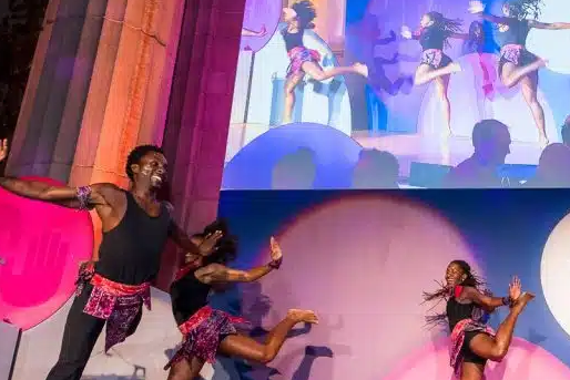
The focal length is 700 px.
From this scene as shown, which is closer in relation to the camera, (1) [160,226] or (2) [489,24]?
(1) [160,226]

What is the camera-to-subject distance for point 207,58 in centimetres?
959

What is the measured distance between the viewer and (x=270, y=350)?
5.27 m

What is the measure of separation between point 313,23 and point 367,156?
1.97 meters

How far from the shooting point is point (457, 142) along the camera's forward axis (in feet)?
26.1

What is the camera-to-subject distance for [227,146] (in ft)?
27.7

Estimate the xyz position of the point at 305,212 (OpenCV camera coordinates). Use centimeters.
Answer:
(25, 24, 806)

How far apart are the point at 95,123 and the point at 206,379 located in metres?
2.36

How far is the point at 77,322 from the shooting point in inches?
156

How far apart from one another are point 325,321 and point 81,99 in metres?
3.24

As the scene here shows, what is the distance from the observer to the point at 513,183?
761 centimetres

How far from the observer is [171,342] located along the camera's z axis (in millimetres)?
6054

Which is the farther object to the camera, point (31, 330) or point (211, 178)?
point (211, 178)

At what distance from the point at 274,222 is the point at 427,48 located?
285 centimetres

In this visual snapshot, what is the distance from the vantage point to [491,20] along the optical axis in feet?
27.5

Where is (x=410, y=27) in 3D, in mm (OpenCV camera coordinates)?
(1585, -2063, 8637)

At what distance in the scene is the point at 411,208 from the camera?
7894 millimetres

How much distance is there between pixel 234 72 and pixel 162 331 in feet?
14.4

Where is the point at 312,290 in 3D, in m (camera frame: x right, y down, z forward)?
(0.31, 1.07, 7.69)

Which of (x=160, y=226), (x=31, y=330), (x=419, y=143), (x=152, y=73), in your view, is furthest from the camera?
(x=419, y=143)

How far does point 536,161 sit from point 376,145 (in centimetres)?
185

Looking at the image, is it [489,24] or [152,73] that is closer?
[152,73]

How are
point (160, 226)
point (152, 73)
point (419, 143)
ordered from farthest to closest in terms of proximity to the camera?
1. point (419, 143)
2. point (152, 73)
3. point (160, 226)
